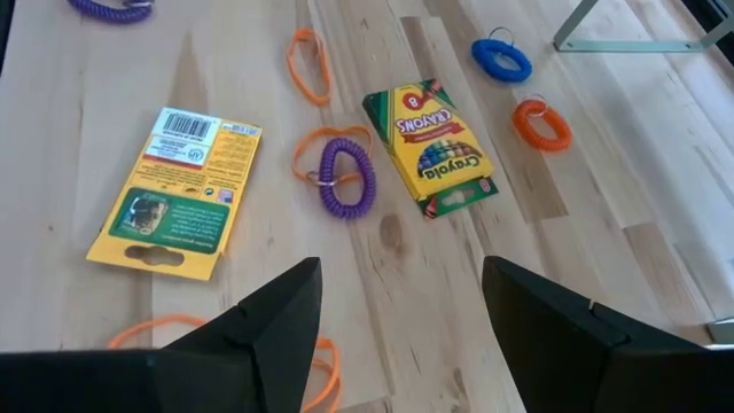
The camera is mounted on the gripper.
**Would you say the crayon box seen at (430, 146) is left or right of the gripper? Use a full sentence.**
To center on the crayon box seen at (430, 146), the arm must translate right.

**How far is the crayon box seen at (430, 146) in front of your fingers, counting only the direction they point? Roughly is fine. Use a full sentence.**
Only counting the approach direction, the crayon box seen at (430, 146) is forward of the fingertip plane by 0.19 meters.

